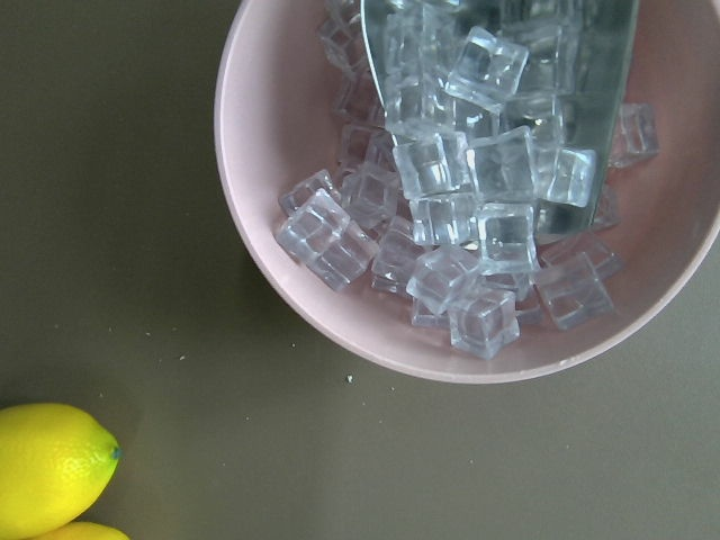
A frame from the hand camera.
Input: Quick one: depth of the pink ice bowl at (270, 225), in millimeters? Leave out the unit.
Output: 228
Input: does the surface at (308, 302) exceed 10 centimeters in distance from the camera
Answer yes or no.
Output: Yes.
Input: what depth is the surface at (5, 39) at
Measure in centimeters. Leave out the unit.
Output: 30.2
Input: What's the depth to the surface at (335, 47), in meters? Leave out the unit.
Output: 0.245
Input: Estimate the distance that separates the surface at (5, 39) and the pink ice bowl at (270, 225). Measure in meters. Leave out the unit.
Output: 0.217
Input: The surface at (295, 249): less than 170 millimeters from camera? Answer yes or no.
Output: No.
